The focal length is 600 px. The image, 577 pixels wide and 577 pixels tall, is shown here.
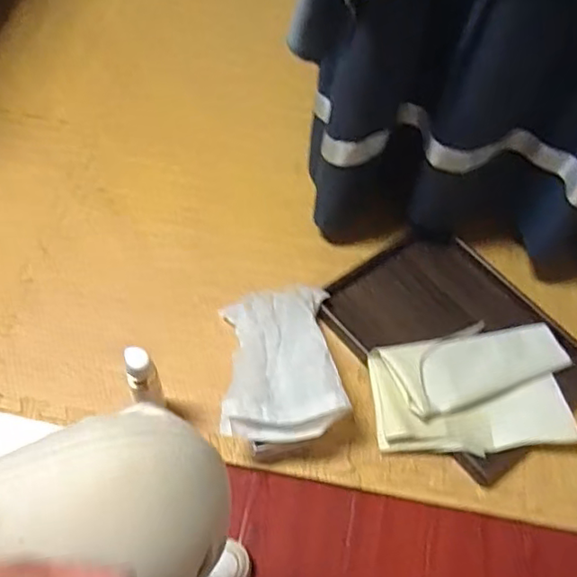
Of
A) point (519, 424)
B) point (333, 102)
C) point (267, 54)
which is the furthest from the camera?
point (267, 54)

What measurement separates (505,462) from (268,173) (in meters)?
0.666

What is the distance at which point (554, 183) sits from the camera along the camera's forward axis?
94.9 centimetres

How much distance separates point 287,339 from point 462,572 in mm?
406

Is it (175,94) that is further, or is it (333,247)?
(175,94)

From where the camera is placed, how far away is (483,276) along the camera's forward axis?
997mm

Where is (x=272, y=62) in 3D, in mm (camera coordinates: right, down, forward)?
(-35, -465, 1330)

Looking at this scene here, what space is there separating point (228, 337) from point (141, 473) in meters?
0.580

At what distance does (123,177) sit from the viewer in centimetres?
112.1

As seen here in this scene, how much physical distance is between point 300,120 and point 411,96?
1.217 ft

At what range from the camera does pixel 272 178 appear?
116.1 centimetres

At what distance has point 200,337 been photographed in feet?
3.081

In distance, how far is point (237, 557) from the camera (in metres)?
0.739

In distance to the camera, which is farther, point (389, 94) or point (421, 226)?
point (421, 226)

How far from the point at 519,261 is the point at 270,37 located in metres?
0.712

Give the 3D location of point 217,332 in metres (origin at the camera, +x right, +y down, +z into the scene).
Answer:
(-0.113, 0.073, 0.938)

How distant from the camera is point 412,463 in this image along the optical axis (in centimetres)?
85.1

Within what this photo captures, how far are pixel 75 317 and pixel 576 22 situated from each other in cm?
78.9

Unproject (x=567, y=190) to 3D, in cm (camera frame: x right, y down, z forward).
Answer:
(40.5, -13.8, 90.7)

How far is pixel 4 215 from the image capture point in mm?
1050

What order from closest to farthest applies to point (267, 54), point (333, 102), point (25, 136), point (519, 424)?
point (519, 424) < point (333, 102) < point (25, 136) < point (267, 54)

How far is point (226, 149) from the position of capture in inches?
47.24
